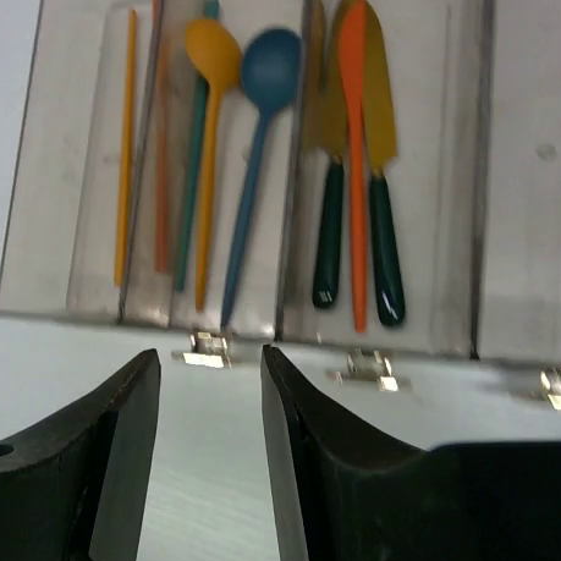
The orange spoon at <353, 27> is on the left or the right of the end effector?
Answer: Right
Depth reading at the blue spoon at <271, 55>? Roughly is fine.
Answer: Roughly 26 centimetres
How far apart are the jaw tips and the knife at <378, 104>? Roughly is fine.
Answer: Roughly 18 centimetres
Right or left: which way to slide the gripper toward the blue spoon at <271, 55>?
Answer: Right
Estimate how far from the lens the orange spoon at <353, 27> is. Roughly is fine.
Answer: Roughly 26 centimetres
